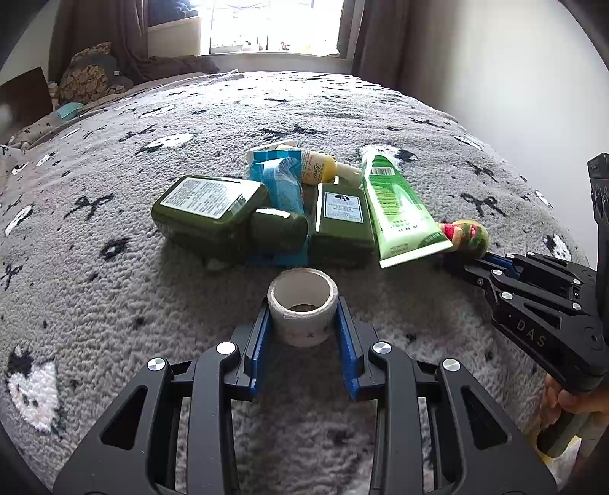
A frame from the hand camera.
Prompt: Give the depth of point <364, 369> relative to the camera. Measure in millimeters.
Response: 68

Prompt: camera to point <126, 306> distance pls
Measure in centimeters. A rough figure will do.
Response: 11

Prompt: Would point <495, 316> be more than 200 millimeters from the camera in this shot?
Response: no

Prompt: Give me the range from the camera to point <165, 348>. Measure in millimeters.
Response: 99

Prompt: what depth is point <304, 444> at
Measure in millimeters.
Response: 76

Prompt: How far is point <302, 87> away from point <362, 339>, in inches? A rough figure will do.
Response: 27

